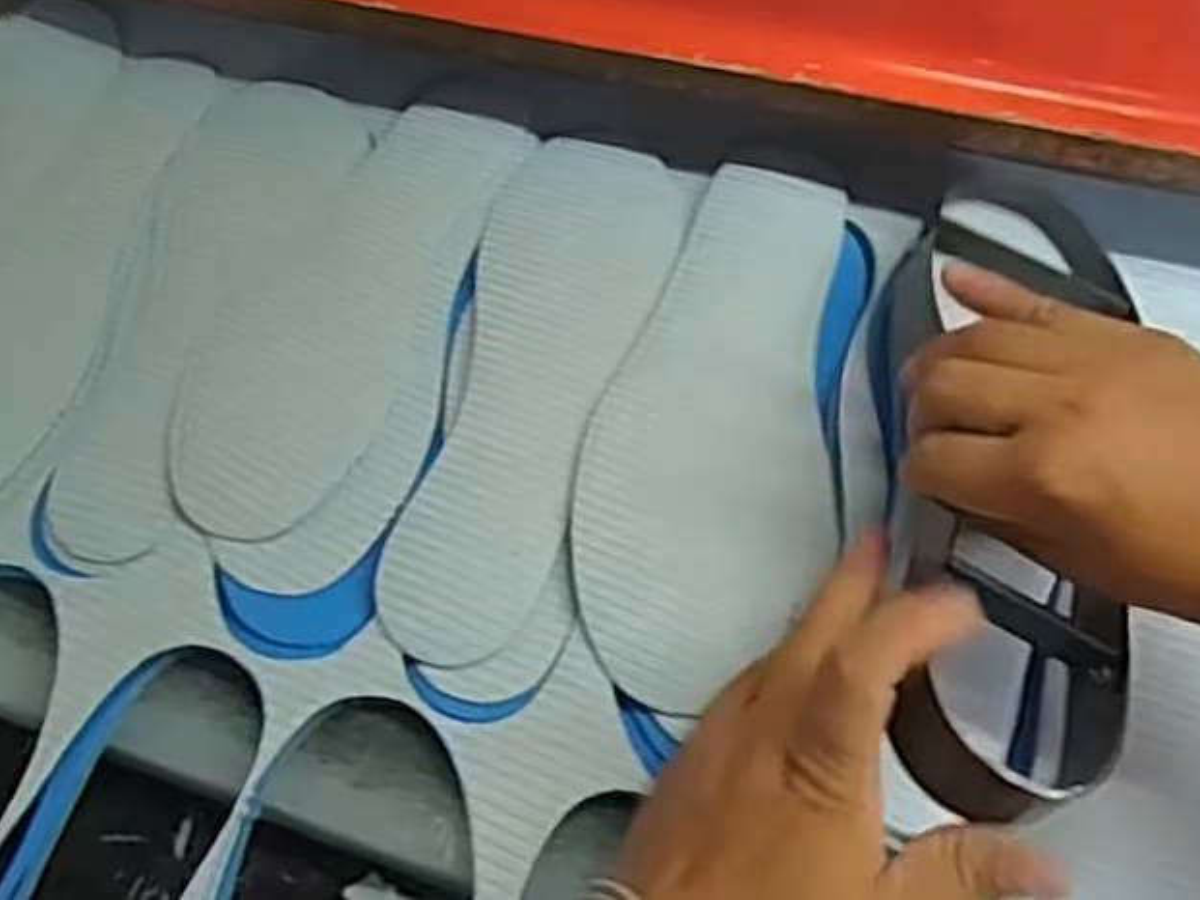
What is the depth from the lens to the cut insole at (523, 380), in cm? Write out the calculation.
Opposite edges: (616, 150), (416, 660)
Physical span parallel to the image plane ≈ 23.5 cm
Span in pixels = √((616 - 416)² + (660 - 150)²) = 548 px
Focal length ≈ 1200 px
Depth = focal length × physical span / span in pixels = 1200 × 23.5 / 548 = 51.5 cm
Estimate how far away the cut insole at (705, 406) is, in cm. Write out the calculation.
Opposite edges: (712, 176), (698, 714)
Physical span parallel to the image plane ≈ 22.3 cm
Span in pixels = √((712 - 698)² + (714 - 176)²) = 538 px
Depth = focal length × physical span / span in pixels = 1200 × 22.3 / 538 = 49.7 cm
